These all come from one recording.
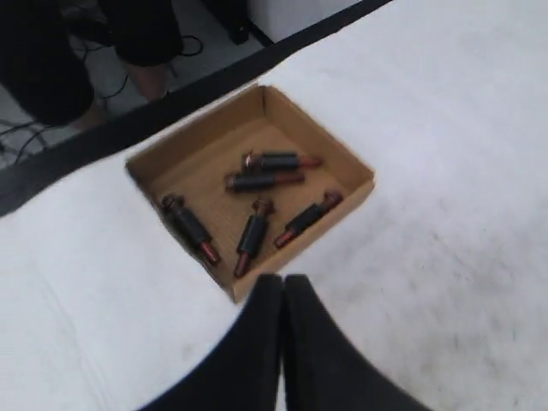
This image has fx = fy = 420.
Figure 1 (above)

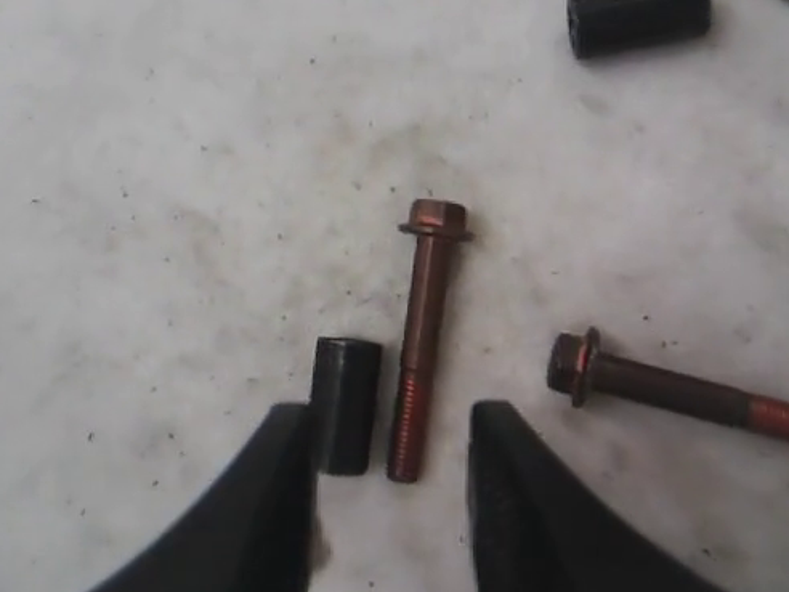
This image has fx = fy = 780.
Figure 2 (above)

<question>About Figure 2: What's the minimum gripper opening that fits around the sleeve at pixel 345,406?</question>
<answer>about 1.8 cm</answer>
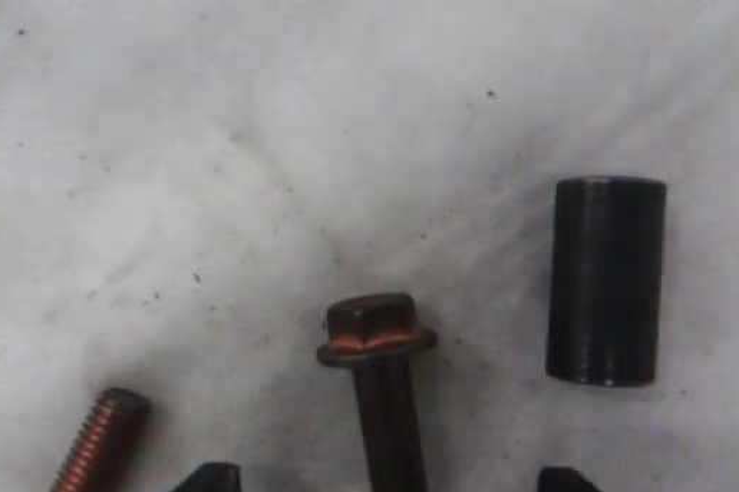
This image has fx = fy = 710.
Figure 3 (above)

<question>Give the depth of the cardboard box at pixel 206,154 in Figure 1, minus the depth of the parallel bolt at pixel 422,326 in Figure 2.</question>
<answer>18.9 cm</answer>
